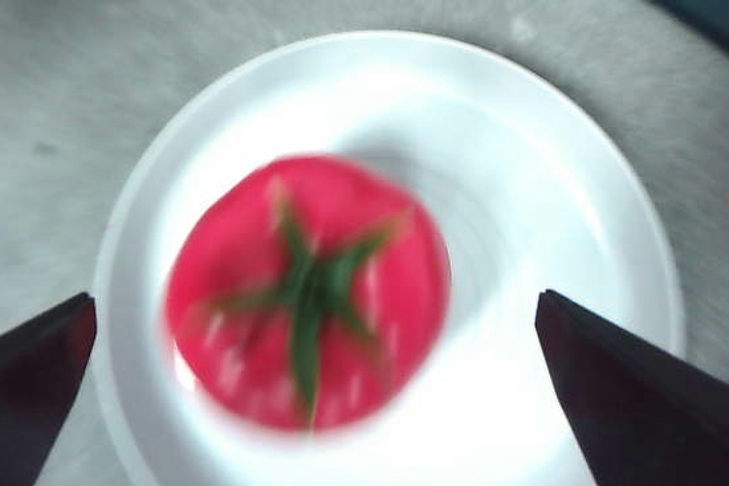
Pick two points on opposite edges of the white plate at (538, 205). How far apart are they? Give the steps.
Physical size: about 18.3 cm
Edges: (100, 259), (672, 259)
Apparent size = 672 - 100 = 572 px
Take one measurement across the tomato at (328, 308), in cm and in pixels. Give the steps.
Physical size: about 7.0 cm
Edges: (200, 220), (416, 369)
Apparent size = sqrt((416 - 200)^2 + (369 - 220)^2) = 262 px
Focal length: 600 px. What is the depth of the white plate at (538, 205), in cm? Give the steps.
Depth = focal length * physical size / apparent size = 600 * 18.3 / 572 = 19.2 cm
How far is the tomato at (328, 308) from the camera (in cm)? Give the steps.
Depth = focal length * physical size / apparent size = 600 * 7.0 / 262 = 16.0 cm
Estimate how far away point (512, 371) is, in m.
0.195
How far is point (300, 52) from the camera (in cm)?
20.4
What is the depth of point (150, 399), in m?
0.208
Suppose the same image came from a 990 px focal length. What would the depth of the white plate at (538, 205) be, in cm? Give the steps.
Depth = focal length * physical size / apparent size = 990 * 18.3 / 572 = 31.7 cm
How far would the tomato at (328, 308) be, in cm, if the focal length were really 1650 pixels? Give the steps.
Depth = focal length * physical size / apparent size = 1650 * 7.0 / 262 = 44.1 cm
